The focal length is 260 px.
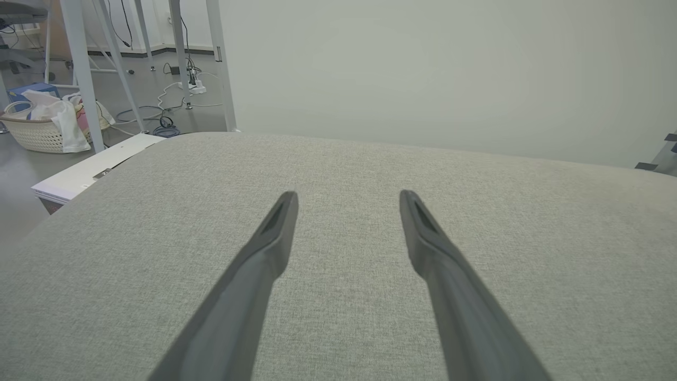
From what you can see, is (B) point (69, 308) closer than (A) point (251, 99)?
Yes

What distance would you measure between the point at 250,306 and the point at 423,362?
170 millimetres

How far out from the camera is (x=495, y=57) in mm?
563

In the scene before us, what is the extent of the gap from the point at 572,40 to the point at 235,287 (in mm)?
775

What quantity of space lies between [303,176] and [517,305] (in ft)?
0.86

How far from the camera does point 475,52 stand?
0.56 m

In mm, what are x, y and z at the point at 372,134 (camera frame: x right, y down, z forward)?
(94, -129, 701)

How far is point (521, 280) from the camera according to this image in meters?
0.23

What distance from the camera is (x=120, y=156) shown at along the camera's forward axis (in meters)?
0.72

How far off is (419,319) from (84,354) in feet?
0.79

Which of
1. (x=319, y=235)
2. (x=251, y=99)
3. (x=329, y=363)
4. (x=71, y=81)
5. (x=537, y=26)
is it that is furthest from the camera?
(x=71, y=81)

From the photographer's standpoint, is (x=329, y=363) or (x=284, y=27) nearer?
(x=329, y=363)

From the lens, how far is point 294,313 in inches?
7.77

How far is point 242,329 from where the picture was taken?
2.34 inches

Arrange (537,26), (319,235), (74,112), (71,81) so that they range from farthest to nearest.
(71,81), (74,112), (537,26), (319,235)

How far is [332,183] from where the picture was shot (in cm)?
33.2

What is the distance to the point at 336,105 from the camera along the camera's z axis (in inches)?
26.24

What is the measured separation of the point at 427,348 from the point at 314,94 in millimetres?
597

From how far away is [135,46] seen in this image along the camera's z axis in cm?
245.4

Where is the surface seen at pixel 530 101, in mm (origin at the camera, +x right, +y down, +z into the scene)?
(466, -192, 609)

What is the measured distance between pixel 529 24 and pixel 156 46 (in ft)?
10.78

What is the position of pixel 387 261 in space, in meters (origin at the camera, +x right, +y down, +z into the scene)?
(0.046, 0.075, 0.239)
